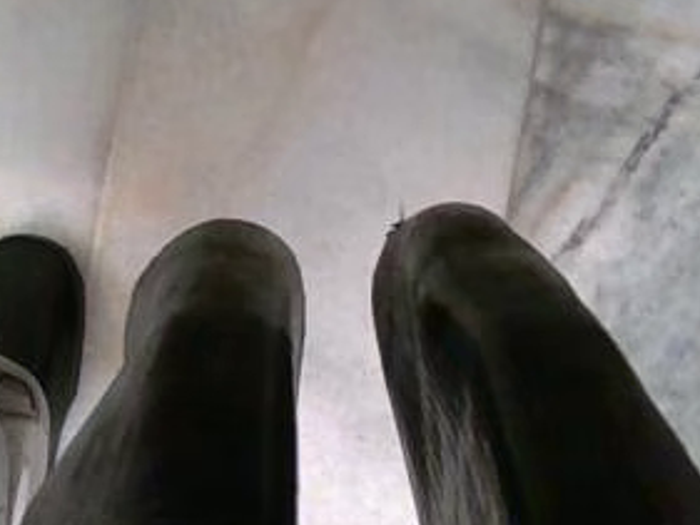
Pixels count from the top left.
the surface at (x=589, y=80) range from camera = 27.0 inches.
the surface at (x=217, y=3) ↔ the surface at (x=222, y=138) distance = 3.2 inches.
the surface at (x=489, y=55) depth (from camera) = 26.6 inches.
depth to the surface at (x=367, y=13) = 26.0 inches.
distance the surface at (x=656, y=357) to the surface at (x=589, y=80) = 7.5 inches.
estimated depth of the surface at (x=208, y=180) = 25.2 inches.
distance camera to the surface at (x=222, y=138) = 25.3 inches.
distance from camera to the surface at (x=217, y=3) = 25.3 inches.
